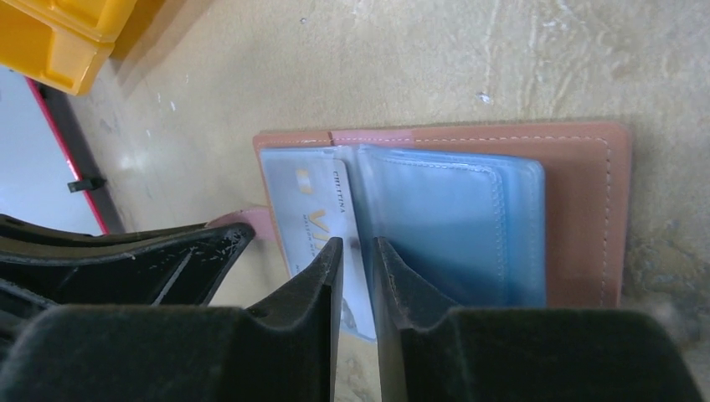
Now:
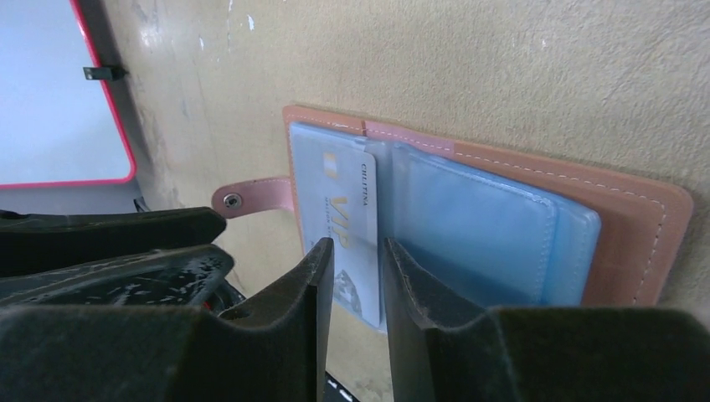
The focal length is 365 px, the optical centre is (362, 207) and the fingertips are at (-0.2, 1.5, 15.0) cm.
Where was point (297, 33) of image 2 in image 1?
[203, 101]
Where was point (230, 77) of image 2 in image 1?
[171, 152]
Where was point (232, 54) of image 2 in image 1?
[168, 133]
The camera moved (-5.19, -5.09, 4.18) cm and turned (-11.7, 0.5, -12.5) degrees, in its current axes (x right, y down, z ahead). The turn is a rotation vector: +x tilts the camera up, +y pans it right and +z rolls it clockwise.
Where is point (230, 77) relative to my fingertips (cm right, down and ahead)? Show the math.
In image 1: (171, 152)
Lens distortion: small
Without the rotation = (171, 152) rotated by (11.7, -0.5, 12.5) degrees = (180, 28)
Disparity in x = 180 − 230 = -50 px
Pixels from centre = 180 − 362 = -182 px
Depth = (focal length × move right − pixels from centre × move ahead) ÷ disparity = (365 × (-5.19) − (-182) × 4.18) ÷ (-50) = (-1894.35 − (-760.76)) ÷ (-50) = -1133.59 ÷ (-50) = 22.7 cm
Right of the camera = (x − centre x) × depth ÷ focal length = (230 − 362) × 22.7 ÷ 365 = -8.2 cm
Down from the camera = (y − centre y) × depth ÷ focal length = (77 − 207) × 22.7 ÷ 365 = -8.1 cm
Offset = (right, down, depth) − fingertips = (-8.2, -8.1, 22.7) − (-0.2, 1.5, 15.0) = (-8.0, -9.6, 7.7) cm
Would the fingertips close on that exact spot? no
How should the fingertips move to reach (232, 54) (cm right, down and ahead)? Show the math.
In image 1: (168, 133)
Lens distortion: small
Without the rotation = (168, 133) rotated by (11.7, -0.5, 12.5) degrees = (179, 5)
Disparity in x = 179 − 232 = -53 px
Pixels from centre = 179 − 362 = -183 px
Depth = (focal length × move right − pixels from centre × move ahead) ÷ disparity = (365 × (-5.19) − (-183) × 4.18) ÷ (-53) = (-1894.35 − (-764.94)) ÷ (-53) = -1129.41 ÷ (-53) = 21.3 cm
Right of the camera = (x − centre x) × depth ÷ focal length = (232 − 362) × 21.3 ÷ 365 = -7.6 cm
Down from the camera = (y − centre y) × depth ÷ focal length = (54 − 207) × 21.3 ÷ 365 = -8.9 cm
Offset = (right, down, depth) − fingertips = (-7.6, -8.9, 21.3) − (-0.2, 1.5, 15.0) = (-7.4, -10.4, 6.3) cm
Would the fingertips close on that exact spot? no
